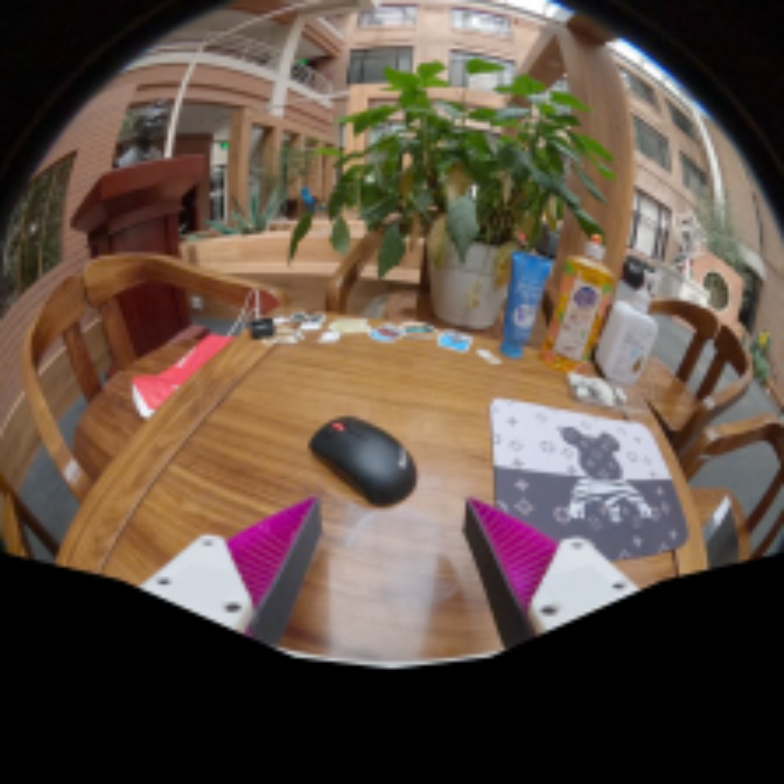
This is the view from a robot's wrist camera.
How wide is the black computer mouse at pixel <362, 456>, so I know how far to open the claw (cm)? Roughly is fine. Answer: around 5 cm
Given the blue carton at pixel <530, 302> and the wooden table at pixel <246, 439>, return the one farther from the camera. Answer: the blue carton
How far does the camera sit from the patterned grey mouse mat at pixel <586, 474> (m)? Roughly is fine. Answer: around 0.26 m
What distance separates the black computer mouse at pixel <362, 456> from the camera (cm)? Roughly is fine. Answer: around 24 cm
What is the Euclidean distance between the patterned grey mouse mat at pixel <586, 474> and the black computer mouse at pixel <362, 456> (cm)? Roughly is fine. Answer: around 23 cm
